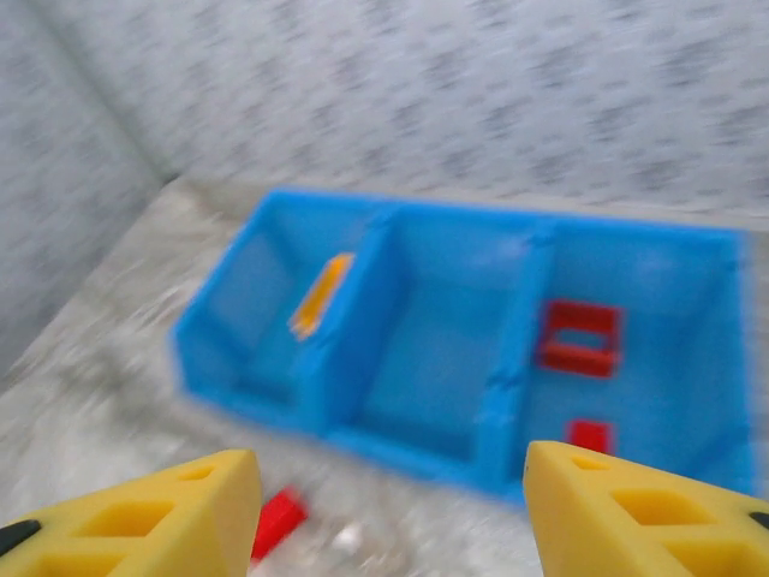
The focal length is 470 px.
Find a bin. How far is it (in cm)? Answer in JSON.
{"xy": [451, 326], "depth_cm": 50.0}
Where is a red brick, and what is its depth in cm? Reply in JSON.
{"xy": [588, 436], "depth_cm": 38.3}
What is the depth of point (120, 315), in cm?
63.0
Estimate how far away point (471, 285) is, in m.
0.522
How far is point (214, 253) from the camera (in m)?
0.664
